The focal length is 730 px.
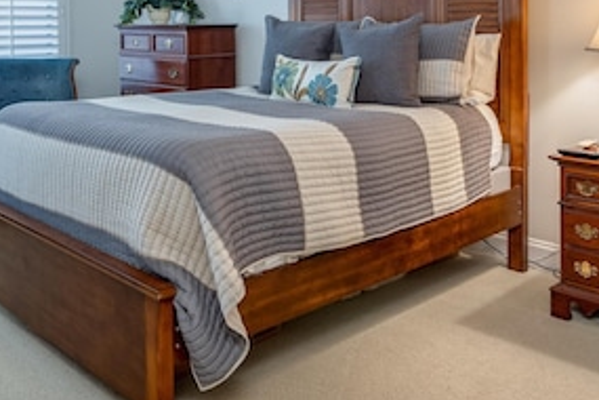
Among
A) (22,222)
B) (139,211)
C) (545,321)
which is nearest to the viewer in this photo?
(139,211)

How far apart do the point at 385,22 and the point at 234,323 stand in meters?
2.47

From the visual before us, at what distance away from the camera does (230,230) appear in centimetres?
230

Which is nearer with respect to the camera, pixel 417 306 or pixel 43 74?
pixel 417 306

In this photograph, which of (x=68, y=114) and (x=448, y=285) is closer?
(x=68, y=114)

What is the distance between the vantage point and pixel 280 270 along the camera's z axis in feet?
8.43

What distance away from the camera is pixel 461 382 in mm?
2760

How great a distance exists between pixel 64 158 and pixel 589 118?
8.37ft

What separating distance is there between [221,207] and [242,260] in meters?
0.19

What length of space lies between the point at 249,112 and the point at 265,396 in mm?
1226

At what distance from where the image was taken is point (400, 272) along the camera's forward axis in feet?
10.3

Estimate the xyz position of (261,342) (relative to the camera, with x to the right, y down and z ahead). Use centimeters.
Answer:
(-16, 55, 298)

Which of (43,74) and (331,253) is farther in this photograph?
(43,74)

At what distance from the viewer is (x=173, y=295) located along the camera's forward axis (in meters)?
2.17

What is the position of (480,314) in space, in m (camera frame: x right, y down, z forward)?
(0.76, 0.48, 3.39)

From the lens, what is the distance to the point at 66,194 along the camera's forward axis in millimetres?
2605

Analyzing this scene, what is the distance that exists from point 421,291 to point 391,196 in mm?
811

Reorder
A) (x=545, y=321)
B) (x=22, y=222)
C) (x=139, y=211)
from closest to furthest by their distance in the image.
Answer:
(x=139, y=211), (x=22, y=222), (x=545, y=321)

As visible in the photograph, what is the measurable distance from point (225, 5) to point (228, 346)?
358 centimetres

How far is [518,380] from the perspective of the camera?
2.80m

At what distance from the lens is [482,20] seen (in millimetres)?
3862

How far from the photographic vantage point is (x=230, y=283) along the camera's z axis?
223 centimetres

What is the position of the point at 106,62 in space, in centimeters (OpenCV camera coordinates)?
(-169, -120, 615)
